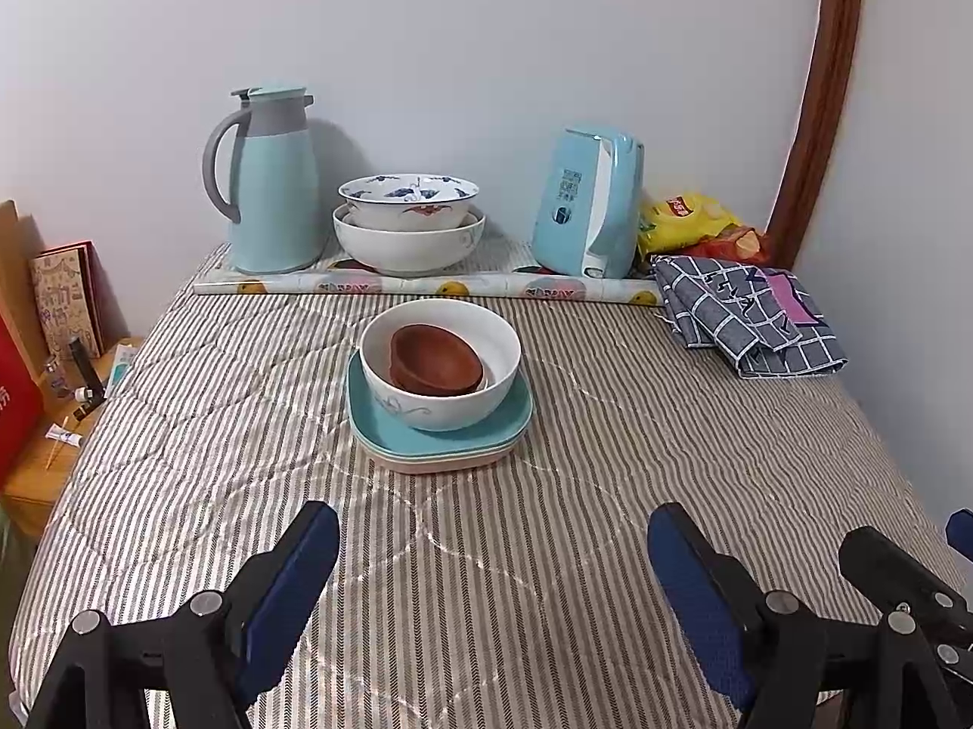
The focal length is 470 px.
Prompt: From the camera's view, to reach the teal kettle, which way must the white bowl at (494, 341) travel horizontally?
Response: Left

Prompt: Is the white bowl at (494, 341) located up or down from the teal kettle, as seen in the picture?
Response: Down

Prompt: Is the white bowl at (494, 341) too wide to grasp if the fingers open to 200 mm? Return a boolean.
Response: False

